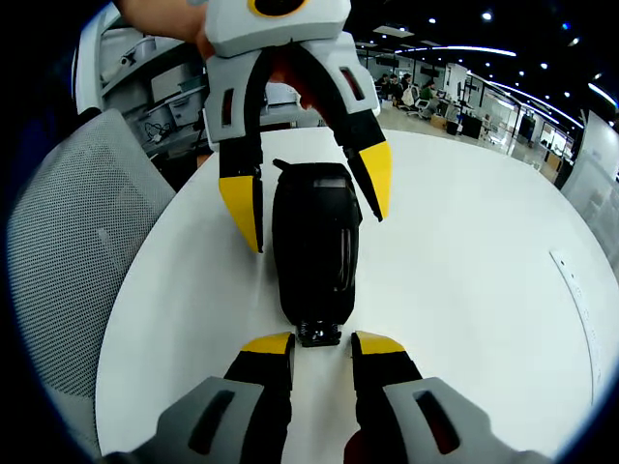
**Find the depth of the surface at (278, 150).**
13.9 in

**How far apart, point to point, are the case at pixel (316, 237) and the surface at (278, 150)?**
12.2 in

**9.6 in: is the case at pixel (316, 237) farther than that from the camera?**
No

**What depth does the camera see the surface at (427, 224) at?**
7.9 in

**Depth reading at the surface at (369, 316)?**
5.3 in

**What distance separates the surface at (295, 138) from the camera?**
15.6 in

**What's the camera's distance to the surface at (469, 113)?**
125.3 in

**how far the surface at (295, 138) from the surface at (469, 113)**
212.3 in

